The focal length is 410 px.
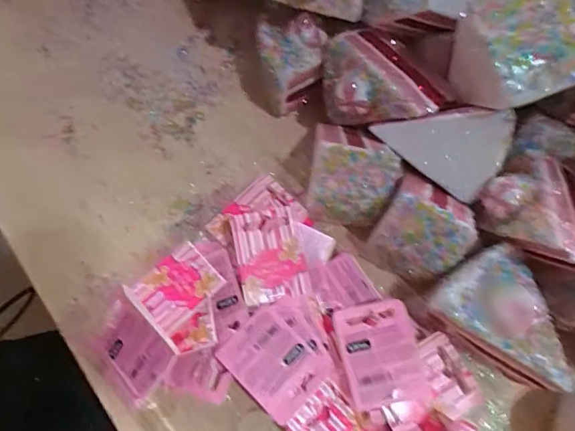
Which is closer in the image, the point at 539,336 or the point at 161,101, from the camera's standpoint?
the point at 539,336

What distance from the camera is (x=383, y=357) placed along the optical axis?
240 mm

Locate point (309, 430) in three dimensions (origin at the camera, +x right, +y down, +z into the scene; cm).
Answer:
(1.3, 12.6, 23.8)

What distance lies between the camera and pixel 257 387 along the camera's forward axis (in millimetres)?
243

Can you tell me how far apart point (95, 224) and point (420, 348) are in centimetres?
23.6

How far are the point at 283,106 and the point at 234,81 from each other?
60mm

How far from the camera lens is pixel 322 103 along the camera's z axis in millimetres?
334

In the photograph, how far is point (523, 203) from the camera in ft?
0.792

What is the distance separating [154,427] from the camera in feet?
0.806

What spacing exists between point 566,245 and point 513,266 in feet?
0.116

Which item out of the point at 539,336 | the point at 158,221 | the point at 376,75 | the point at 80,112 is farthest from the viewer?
the point at 80,112

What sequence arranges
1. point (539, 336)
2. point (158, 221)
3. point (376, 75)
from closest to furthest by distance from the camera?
point (539, 336) < point (376, 75) < point (158, 221)

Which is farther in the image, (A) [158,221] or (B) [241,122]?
(B) [241,122]

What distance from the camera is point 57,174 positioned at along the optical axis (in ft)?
1.022

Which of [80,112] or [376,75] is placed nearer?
[376,75]

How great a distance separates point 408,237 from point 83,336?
8.66 inches

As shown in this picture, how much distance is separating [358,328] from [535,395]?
13.7 cm

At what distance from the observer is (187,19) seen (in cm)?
36.8

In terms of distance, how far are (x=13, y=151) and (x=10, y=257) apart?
856mm

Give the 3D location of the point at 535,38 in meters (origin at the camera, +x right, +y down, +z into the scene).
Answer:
(0.135, -0.096, 0.220)

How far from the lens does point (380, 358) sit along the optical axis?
23.9 centimetres

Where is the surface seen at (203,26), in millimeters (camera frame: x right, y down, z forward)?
(-76, -171, 368)

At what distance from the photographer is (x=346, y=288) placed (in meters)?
0.273
